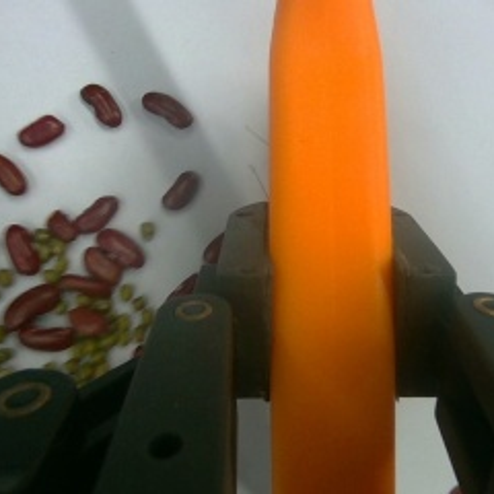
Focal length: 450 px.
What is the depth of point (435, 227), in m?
0.18
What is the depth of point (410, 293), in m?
0.07
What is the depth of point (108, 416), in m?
0.07
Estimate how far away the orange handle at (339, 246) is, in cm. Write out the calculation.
True span ≈ 1.8 cm
Endpoints: (270, 247), (389, 246)
Span in pixels = sqrt((389 - 270)^2 + (247 - 246)^2) = 119 px
Depth = focal length * true span / span in pixels = 450 * 1.8 / 119 = 6.8 cm
